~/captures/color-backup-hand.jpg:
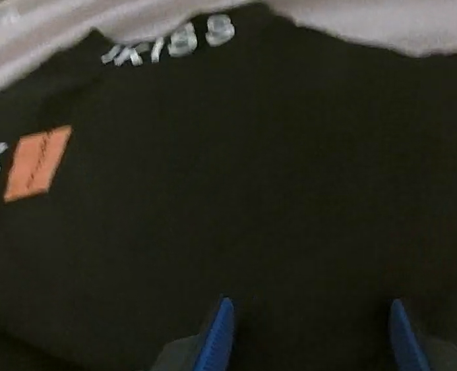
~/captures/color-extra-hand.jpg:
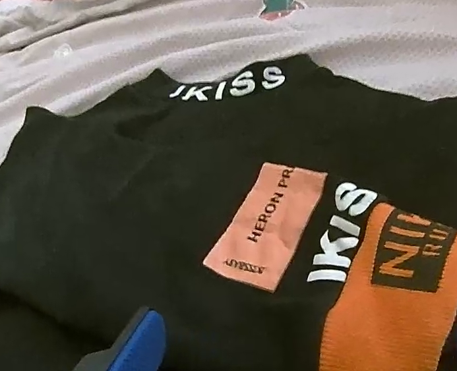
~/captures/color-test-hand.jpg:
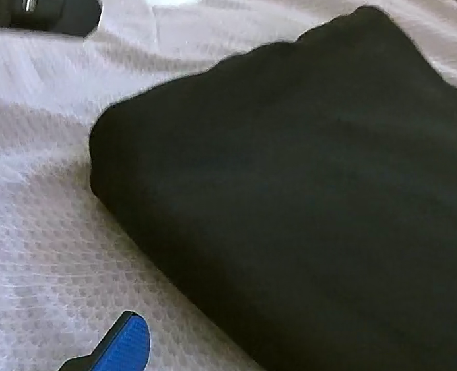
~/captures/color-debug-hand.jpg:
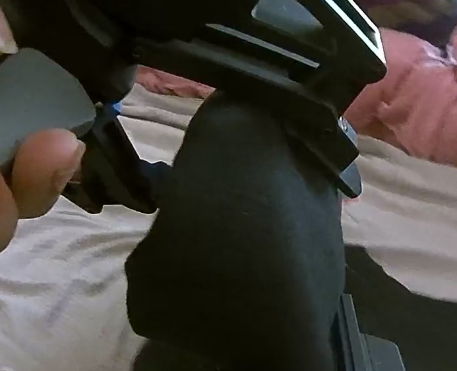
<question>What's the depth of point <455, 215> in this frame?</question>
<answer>I'd say 437 mm.</answer>
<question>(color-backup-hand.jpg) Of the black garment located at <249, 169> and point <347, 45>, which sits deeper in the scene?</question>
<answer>Point <347, 45> is the farther one.</answer>
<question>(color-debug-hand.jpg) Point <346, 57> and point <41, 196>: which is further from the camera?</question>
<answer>That would be point <346, 57>.</answer>
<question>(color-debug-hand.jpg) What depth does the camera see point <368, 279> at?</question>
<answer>The camera is 314 mm from point <368, 279>.</answer>
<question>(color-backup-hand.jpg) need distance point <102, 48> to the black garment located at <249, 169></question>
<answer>~177 mm</answer>
